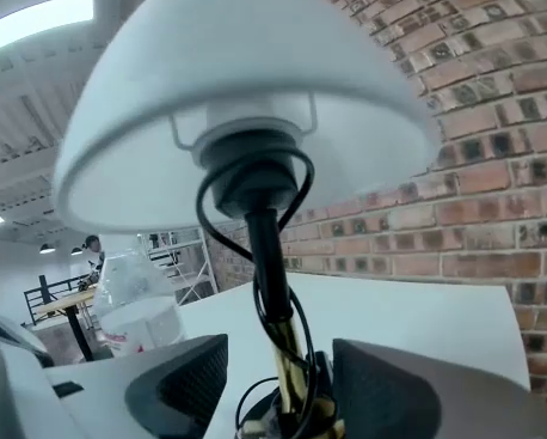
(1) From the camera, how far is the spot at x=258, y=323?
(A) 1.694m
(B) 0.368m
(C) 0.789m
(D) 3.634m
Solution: (B) 0.368m
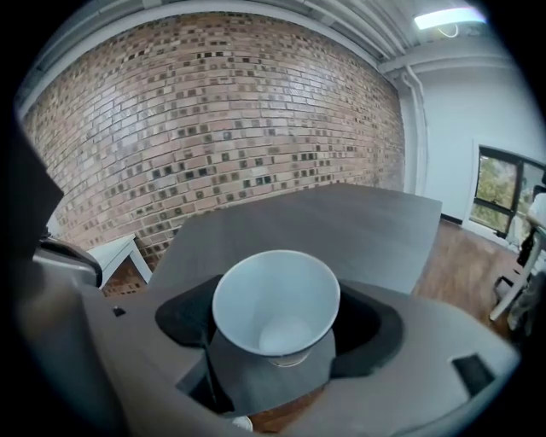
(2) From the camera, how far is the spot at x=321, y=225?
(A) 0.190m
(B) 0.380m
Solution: (B) 0.380m
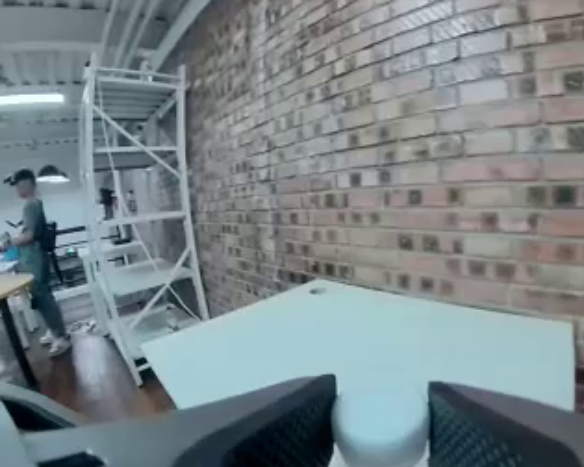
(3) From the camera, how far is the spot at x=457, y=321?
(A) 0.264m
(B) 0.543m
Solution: (B) 0.543m
